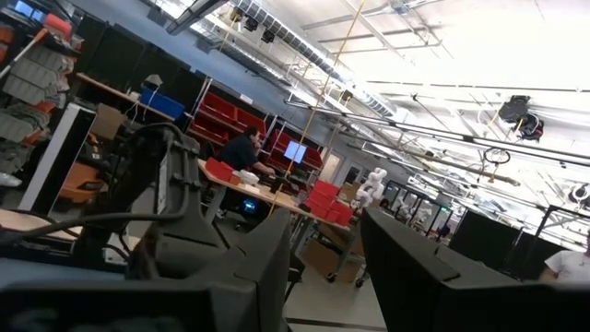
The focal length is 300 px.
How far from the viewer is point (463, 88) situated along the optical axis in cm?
377.8

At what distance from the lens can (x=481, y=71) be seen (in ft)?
10.759

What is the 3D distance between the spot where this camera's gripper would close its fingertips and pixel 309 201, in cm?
294.7

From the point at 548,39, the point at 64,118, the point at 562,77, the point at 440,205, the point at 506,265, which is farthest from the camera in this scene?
the point at 440,205

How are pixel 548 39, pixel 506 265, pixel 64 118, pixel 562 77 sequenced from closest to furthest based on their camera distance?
pixel 64 118
pixel 548 39
pixel 562 77
pixel 506 265

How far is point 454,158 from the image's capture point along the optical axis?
16.086ft

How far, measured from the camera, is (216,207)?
2.803 m

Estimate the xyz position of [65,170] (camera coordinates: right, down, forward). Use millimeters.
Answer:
(-1506, 15, 1933)

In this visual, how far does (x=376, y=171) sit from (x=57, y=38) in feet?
10.275

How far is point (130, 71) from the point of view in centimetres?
356.4

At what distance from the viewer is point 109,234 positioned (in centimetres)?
61.6

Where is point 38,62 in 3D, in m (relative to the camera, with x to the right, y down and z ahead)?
(-1.720, -0.704, 1.972)

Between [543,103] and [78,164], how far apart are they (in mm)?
4561

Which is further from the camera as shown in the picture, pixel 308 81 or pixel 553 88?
pixel 308 81

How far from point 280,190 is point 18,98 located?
2.172m

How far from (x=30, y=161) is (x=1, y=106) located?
1.513 feet

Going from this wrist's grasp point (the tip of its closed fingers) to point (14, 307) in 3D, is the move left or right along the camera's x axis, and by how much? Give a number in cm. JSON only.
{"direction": "left", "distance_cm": 4.4}

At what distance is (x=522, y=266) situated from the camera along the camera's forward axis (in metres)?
3.256

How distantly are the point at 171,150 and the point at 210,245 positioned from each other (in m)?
0.138

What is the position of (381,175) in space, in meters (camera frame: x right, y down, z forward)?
(0.991, 0.091, 3.487)

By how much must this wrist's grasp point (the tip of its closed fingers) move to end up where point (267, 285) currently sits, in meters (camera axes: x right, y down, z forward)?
(-0.017, 0.007, -0.043)

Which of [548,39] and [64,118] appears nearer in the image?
[64,118]

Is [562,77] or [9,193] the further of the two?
[562,77]

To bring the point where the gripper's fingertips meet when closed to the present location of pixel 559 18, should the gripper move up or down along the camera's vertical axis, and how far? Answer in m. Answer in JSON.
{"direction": "up", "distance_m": 1.143}

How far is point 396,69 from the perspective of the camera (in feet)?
13.425

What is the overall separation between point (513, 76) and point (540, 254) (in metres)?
1.938

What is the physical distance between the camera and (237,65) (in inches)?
190.73
